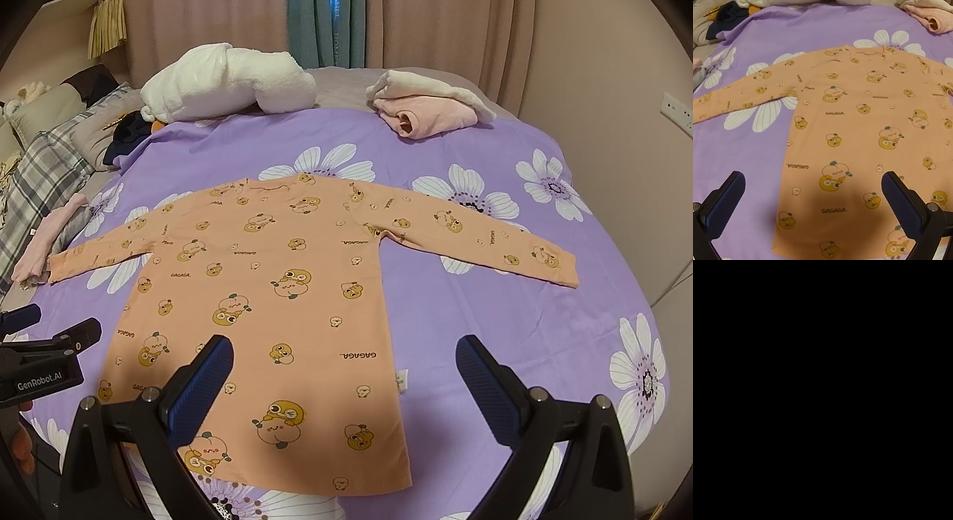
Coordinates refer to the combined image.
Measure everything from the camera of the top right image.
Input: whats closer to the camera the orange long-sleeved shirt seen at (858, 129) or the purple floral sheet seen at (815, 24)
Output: The orange long-sleeved shirt sits closer.
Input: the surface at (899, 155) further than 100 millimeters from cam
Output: yes
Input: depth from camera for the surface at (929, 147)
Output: Roughly 24.5 centimeters from the viewpoint.
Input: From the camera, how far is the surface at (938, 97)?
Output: It's about 29.8 centimeters away.
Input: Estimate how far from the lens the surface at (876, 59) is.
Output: Around 38.1 centimeters.
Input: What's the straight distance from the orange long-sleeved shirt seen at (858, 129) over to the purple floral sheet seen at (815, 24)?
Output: They're about 41.9 centimeters apart.
